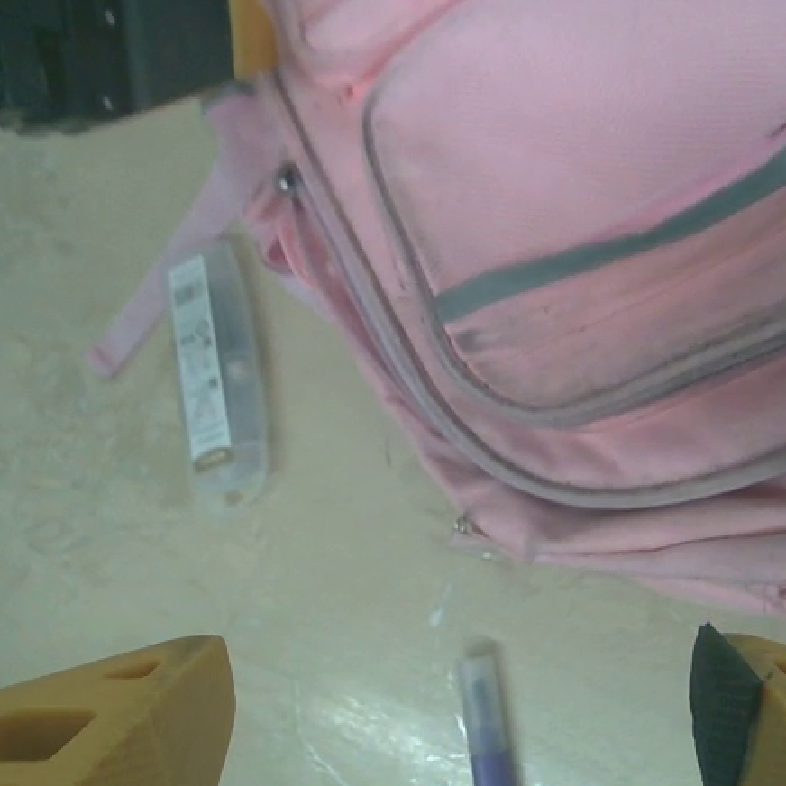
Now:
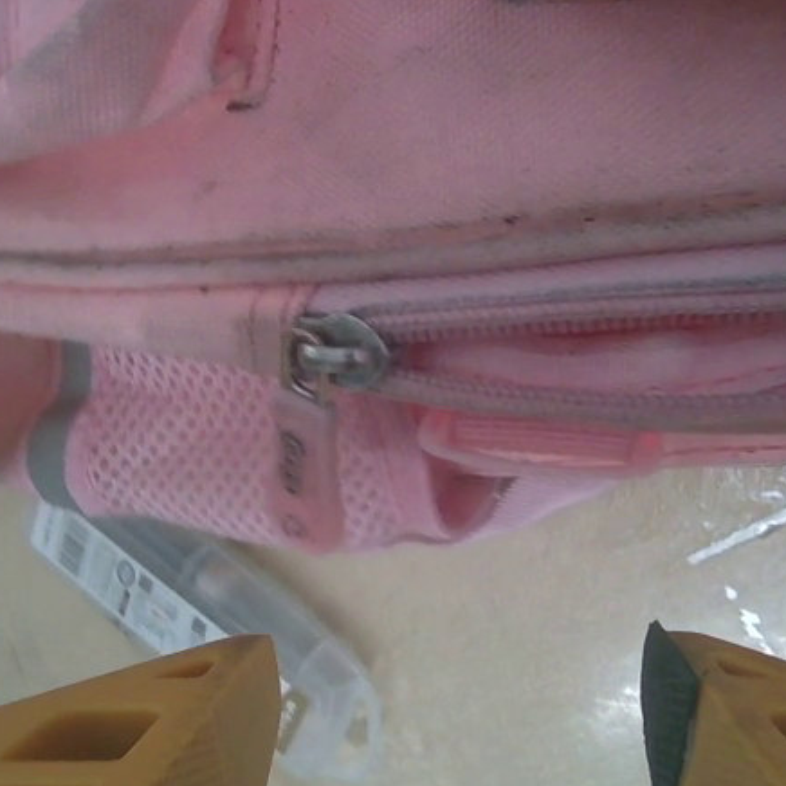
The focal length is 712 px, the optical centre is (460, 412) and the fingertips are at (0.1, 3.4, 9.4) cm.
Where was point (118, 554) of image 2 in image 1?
[206, 316]
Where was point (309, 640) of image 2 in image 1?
[255, 433]
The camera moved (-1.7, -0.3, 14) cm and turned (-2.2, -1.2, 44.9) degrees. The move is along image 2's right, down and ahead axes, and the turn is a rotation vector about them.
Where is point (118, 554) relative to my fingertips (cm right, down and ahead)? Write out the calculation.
In image 1: (206, 316)
Lens distortion: small
With the camera's turn undone = (206, 316) rotated by (2.2, 1.2, -44.9) degrees = (217, 492)
Shift in x = 217 - 118 = 99 px
Pixels from centre = 217 - 460 = -243 px
Depth = (focal length * move right - pixels from centre * move ahead) / shift = (712 * (-1.7) - (-243) * 14) / 99 = (-1210.4 - (-3402)) / 99 = 2191.6 / 99 = 22.1 cm
Right of the camera = (x - centre x) * depth / focal length = (118 - 460) * 22.1 / 712 = -10.6 cm
Down from the camera = (y - centre y) * depth / focal length = (554 - 412) * 22.1 / 712 = 4.4 cm
From the fingertips = (right, down, depth) - fingertips = (-10.6, 4.4, 22.1) - (0.1, 3.4, 9.4) = (-10.7, 1.0, 12.7) cm
Would closing now pinch that exact spot? no
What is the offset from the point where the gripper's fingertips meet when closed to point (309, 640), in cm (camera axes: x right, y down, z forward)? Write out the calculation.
In image 1: (255, 433)
Lens distortion: small
With the camera's turn undone = (255, 433) rotated by (2.2, 1.2, -44.9) degrees = (334, 540)
Shift in y = 540 - 640 = -100 px
Pixels from centre = 540 - 412 = 128 px
Depth = (focal length * move down - pixels from centre * move ahead) / shift = (712 * (-0.3) - 128 * 14) / (-100) = (-213.6 - 1792) / (-100) = -2005.6 / (-100) = 20.1 cm
Right of the camera = (x - centre x) * depth / focal length = (309 - 460) * 20.1 / 712 = -4.3 cm
Down from the camera = (y - centre y) * depth / focal length = (640 - 412) * 20.1 / 712 = 6.4 cm
From the fingertips = (right, down, depth) - fingertips = (-4.3, 6.4, 20.1) - (0.1, 3.4, 9.4) = (-4.4, 3.0, 10.7) cm
Would closing now pinch that exact spot? no
